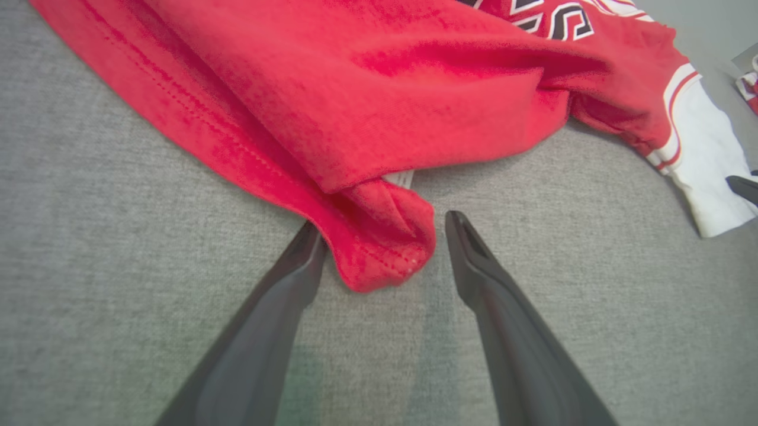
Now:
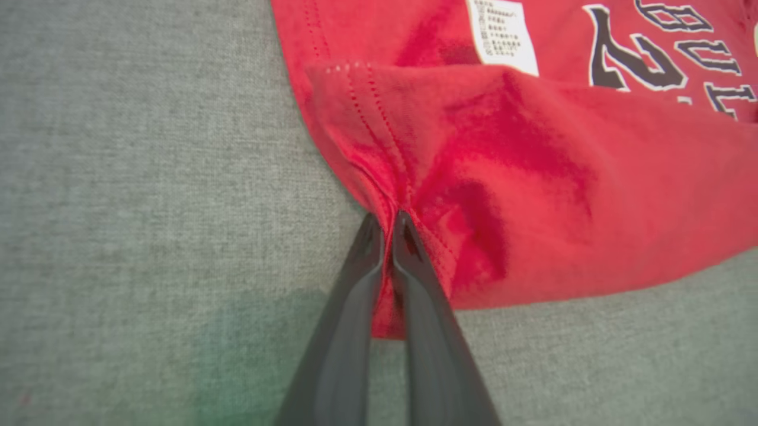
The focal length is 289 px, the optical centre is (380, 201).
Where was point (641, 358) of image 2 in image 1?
[484, 221]
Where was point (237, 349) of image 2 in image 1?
[104, 115]
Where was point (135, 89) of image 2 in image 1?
out of view
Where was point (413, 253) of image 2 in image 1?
on the gripper
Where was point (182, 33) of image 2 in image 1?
out of view
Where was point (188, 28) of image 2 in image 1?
out of view
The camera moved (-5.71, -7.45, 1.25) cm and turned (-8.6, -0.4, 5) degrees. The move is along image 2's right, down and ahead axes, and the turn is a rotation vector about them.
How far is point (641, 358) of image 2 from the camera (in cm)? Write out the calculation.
Match in image 1: (484, 221)
Lens distortion: too large to triangulate
Depth by eye ≈ 10.6 cm
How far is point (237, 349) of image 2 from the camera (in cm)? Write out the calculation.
Match in image 1: (104, 115)
Lens distortion: too large to triangulate
Depth by eye ≈ 7.6 cm
